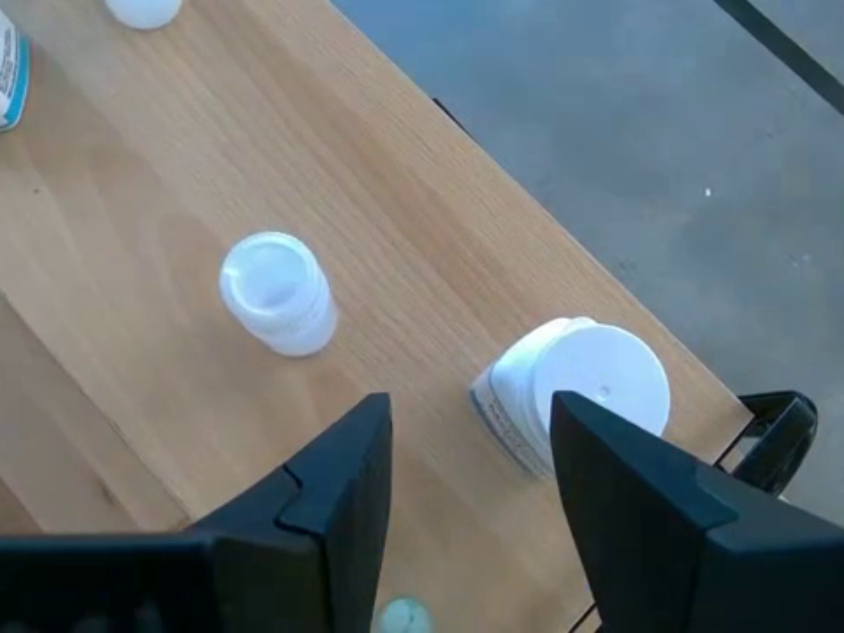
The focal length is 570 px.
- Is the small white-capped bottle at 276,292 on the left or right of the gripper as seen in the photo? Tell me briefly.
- It's left for the small white-capped bottle at 276,292.
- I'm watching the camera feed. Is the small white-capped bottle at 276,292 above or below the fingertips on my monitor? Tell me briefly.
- In the frame, the small white-capped bottle at 276,292 is above the fingertips.
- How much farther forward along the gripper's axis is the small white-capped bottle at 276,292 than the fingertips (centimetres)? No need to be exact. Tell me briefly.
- I'd say 8 centimeters.
